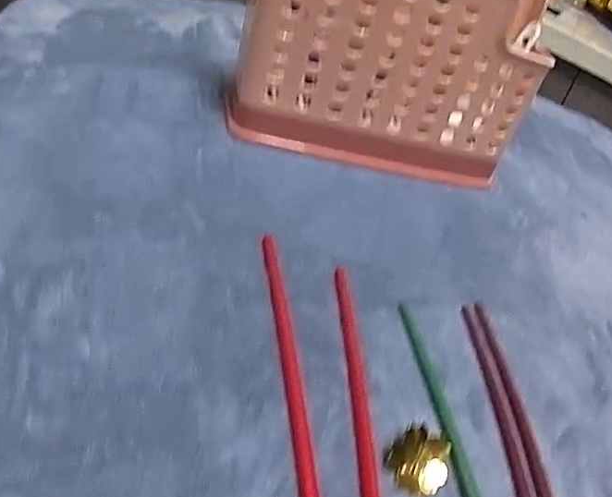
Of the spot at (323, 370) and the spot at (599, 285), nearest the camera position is the spot at (323, 370).
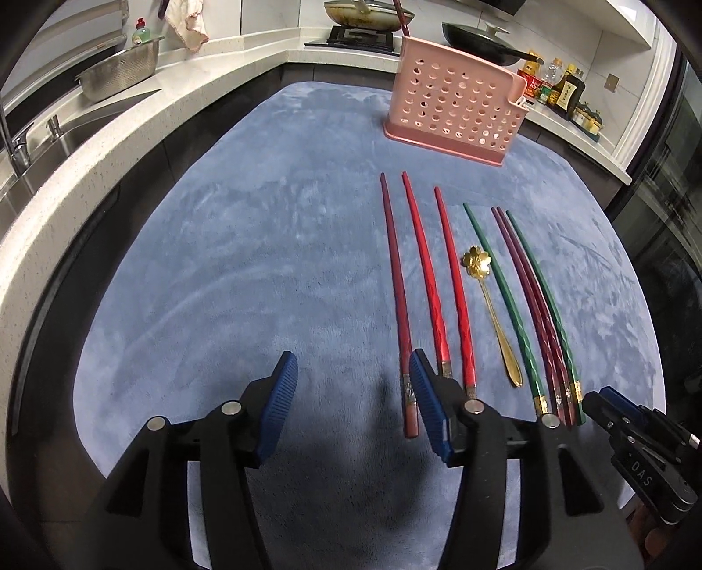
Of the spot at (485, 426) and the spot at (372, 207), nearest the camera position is the spot at (485, 426).
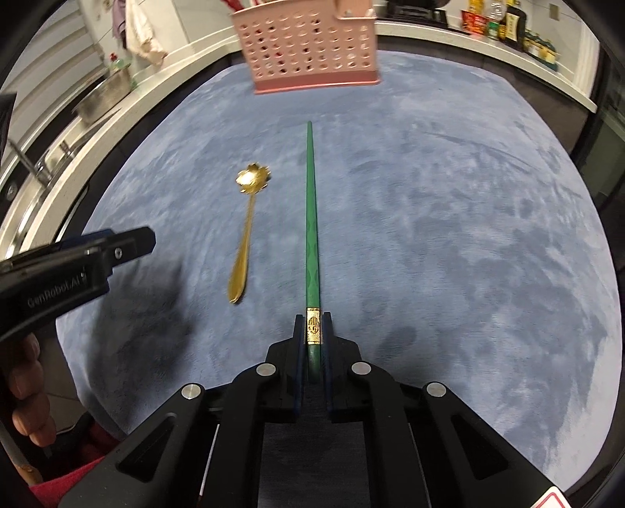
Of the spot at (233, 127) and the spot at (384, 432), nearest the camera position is the spot at (384, 432).
